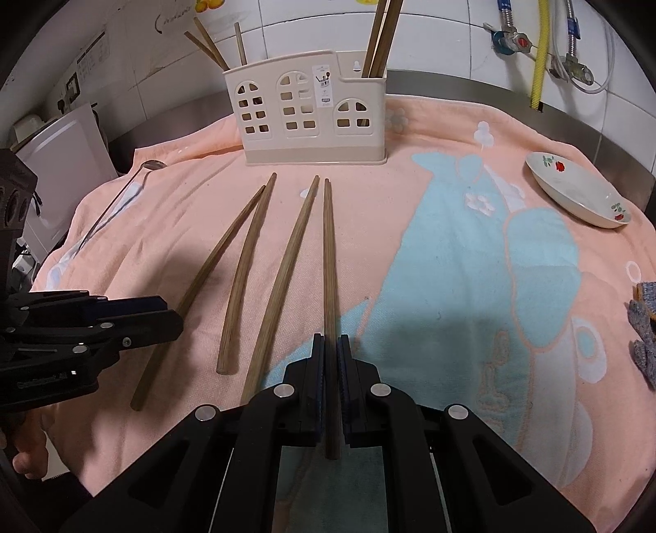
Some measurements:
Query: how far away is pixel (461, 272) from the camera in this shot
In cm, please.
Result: 15.2 centimetres.
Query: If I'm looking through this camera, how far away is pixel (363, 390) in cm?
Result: 8.3 centimetres.
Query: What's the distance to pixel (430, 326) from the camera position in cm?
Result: 12.9 centimetres.
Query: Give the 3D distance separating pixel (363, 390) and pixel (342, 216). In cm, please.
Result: 15.3 centimetres.
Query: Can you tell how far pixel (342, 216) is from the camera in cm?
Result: 20.6 centimetres.
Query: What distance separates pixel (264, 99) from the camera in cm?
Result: 23.3 centimetres.
